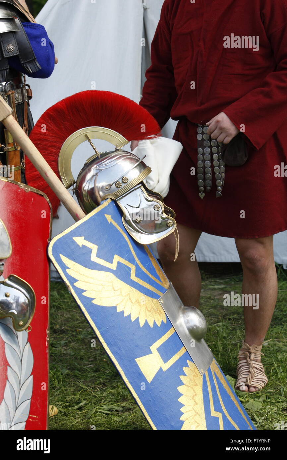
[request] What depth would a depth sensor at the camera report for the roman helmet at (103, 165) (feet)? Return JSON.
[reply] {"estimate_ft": 7.3}
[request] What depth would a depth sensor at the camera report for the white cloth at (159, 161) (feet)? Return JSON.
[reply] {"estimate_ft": 8.1}
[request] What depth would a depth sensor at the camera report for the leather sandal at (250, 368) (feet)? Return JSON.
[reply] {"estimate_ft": 9.8}
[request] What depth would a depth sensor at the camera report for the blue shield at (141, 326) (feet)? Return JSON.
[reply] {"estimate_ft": 7.0}
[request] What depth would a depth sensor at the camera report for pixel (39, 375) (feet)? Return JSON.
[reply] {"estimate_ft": 6.8}
